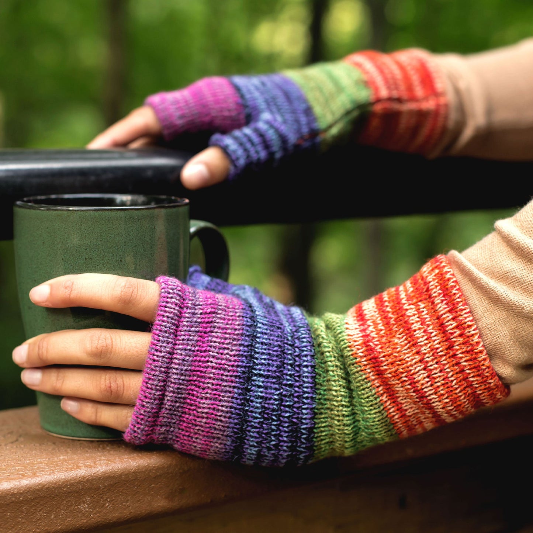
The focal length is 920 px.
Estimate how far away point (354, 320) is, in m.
0.490
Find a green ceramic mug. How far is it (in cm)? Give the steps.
Position in the image: (100, 251)
Edge pixels: (37, 396), (154, 196)
Apparent size = √((154 − 37)² + (396 − 196)²) = 232 px
Physical size ≈ 12.0 cm
Depth = focal length × physical size ÷ apparent size = 920 × 12.0 ÷ 232 = 47.6 cm
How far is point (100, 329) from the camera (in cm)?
46.9
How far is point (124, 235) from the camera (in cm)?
46.5
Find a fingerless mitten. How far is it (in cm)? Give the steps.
Position in the image: (308, 370)
Edge pixels: (142, 384), (487, 357)
Apparent size = √((487 − 142)² + (384 − 357)²) = 346 px
Physical size ≈ 17.7 cm
Depth = focal length × physical size ÷ apparent size = 920 × 17.7 ÷ 346 = 47.1 cm
